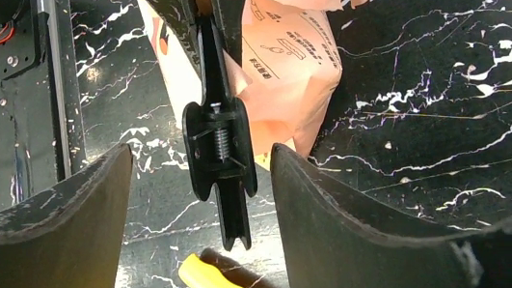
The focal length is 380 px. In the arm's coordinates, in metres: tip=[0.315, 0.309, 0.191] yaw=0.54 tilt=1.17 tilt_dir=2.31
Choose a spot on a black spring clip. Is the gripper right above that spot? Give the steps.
Black spring clip: at (220, 145)
Going straight down, the gripper lands at: (202, 154)
Gap right in the image ≈ 0.010 m
Gap up in the image ≈ 0.002 m
Image right, in the arm's axes = (cos(yaw), sin(yaw)) = (cos(0.54), sin(0.54)) = (0.858, 0.514)
Image up, in the arm's axes = (-sin(yaw), cos(yaw)) = (-0.514, 0.858)
Move = gap right * image right + gap up * image up = 0.010 * (0.858, 0.514) + 0.002 * (-0.514, 0.858) = (0.008, 0.007) m
Goal = tip + move = (0.315, 0.309) + (0.008, 0.007) = (0.323, 0.316) m
Distance to move = sqrt(0.008^2 + 0.007^2) = 0.011 m
Lined up (within 0.02 m)? 0.011 < 0.02, so yes
